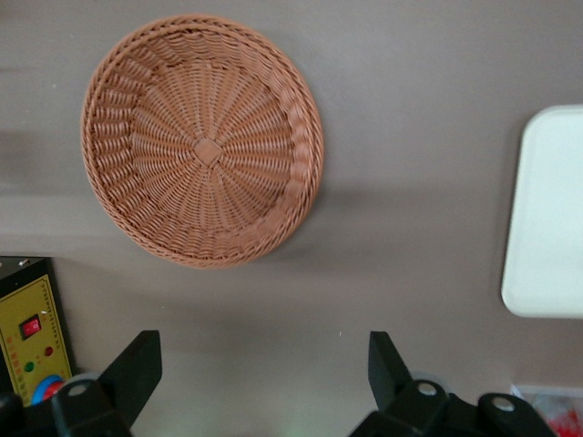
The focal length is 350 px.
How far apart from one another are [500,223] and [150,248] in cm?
45.3

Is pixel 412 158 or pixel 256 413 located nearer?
pixel 412 158

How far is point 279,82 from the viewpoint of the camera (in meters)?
0.405

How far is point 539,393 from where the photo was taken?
1.669 ft

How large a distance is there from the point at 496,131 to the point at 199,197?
0.382 meters

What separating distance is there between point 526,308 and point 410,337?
0.158 meters

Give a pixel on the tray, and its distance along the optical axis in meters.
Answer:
(550, 228), 0.444 meters

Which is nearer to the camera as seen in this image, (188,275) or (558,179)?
(558,179)

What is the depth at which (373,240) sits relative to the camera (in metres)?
0.478

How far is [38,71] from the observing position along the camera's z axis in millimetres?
466

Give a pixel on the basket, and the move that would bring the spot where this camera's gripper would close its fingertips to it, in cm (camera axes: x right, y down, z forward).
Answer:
[202,138], offset (-10.6, -16.2, 29.3)

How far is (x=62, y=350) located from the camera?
0.561m

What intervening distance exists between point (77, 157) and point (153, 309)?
24.8cm

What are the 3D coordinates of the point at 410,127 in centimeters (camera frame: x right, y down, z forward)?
(14.3, -11.8, 43.3)

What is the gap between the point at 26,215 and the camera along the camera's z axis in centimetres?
52.9

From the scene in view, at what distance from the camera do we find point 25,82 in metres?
0.472

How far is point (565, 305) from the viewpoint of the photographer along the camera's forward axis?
46.9 cm

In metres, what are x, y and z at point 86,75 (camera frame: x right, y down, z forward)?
(-0.271, -0.194, 0.460)
